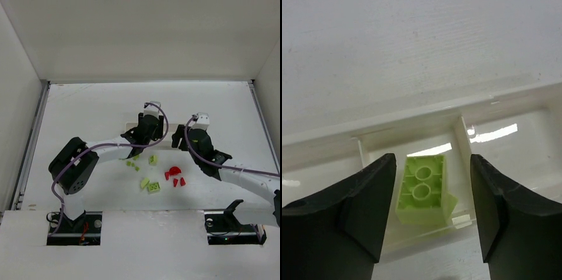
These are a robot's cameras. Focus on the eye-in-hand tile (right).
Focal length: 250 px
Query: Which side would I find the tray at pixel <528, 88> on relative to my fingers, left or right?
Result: right
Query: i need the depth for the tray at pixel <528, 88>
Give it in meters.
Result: 0.200 m
